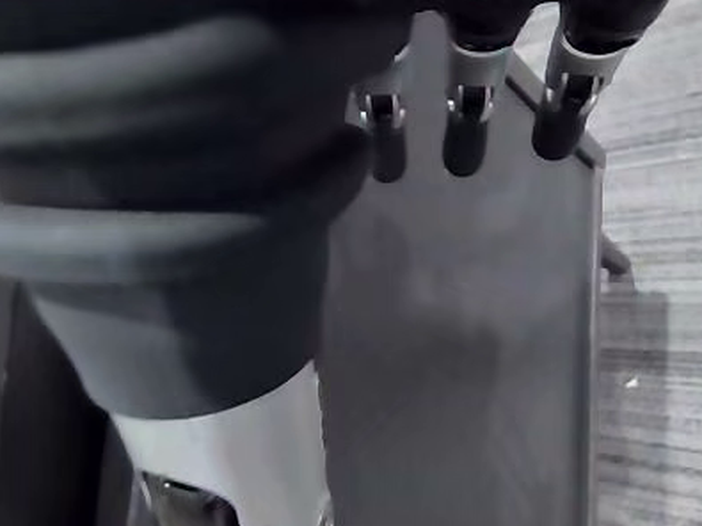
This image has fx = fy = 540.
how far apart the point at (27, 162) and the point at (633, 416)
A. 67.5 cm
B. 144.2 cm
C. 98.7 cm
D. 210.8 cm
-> A
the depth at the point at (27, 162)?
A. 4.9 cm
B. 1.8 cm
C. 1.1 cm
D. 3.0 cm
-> A
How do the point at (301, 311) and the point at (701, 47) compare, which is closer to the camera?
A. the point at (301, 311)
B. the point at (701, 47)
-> A
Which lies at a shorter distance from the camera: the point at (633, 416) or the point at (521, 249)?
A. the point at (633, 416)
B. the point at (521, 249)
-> B
